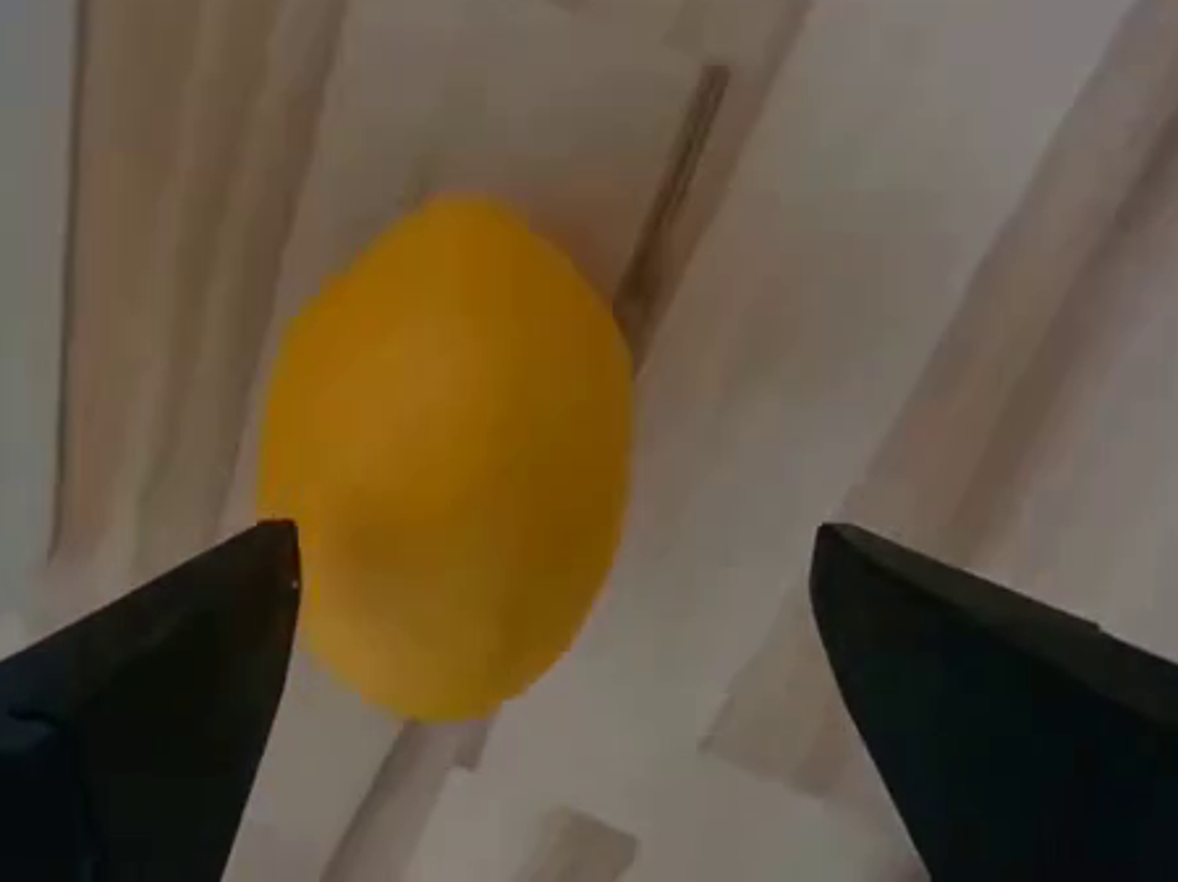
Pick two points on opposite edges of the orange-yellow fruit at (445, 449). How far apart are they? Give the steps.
Actual span ≈ 8.1 cm
Endpoints: (428, 721), (461, 196)
Span in pixels = √((461 - 428)² + (721 - 196)²) = 526 px
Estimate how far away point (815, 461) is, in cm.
15.3
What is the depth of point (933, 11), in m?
0.126
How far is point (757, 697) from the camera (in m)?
0.171
